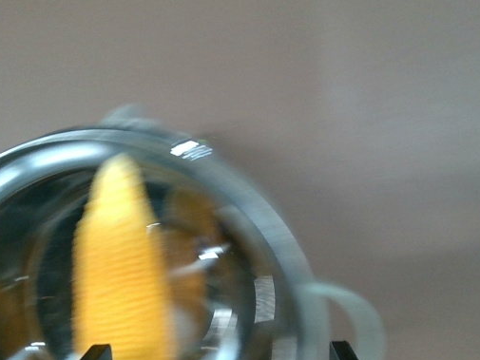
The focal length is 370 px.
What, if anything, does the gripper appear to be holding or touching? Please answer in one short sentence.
The gripper does not appear to be holding anything between its tips, although the blur makes it unclear whether one tip is touching the yellow object.

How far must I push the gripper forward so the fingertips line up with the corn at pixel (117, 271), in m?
0.035 m

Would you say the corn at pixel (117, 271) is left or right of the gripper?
left

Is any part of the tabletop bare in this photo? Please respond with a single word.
Yes

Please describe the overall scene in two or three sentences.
A shiny metal pot with side handles rests on a plain brownish surface, and a yellow object resembling an ear of corn appears in or above it. The image is blurred by motion, and two dark tips, likely those of the gripper, are visible at the bottom edge. The rest of the surface is empty.

